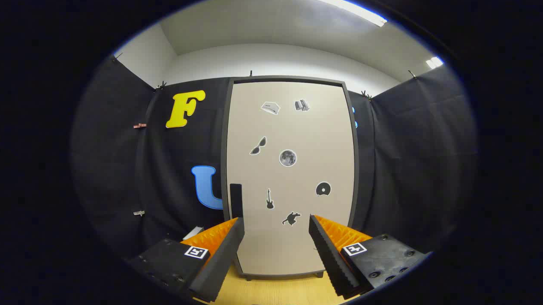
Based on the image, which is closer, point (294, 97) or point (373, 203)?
point (294, 97)

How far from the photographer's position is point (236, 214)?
331mm

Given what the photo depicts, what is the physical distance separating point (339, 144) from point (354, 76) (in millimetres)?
1408

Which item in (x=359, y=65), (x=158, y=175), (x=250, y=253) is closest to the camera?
(x=250, y=253)

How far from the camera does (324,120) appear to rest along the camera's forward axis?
1.194 feet

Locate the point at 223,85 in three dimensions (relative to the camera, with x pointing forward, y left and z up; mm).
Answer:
(909, 363, 589)

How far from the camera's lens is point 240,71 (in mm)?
996

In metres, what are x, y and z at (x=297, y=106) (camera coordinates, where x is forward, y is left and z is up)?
(0.374, -0.074, 0.150)

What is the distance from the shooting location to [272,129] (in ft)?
1.200

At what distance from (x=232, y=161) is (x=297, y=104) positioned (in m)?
0.256

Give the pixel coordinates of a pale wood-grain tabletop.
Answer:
(272, 291)

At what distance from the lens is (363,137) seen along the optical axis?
1.006 meters

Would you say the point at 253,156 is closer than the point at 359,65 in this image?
Yes

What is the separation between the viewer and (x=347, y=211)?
32.3cm

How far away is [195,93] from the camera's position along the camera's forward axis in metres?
0.870

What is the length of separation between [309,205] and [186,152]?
80.3 centimetres

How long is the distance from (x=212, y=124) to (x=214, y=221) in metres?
0.706

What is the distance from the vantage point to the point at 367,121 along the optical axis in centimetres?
103.4

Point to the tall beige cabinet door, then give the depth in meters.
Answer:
(293,255), 0.313 meters
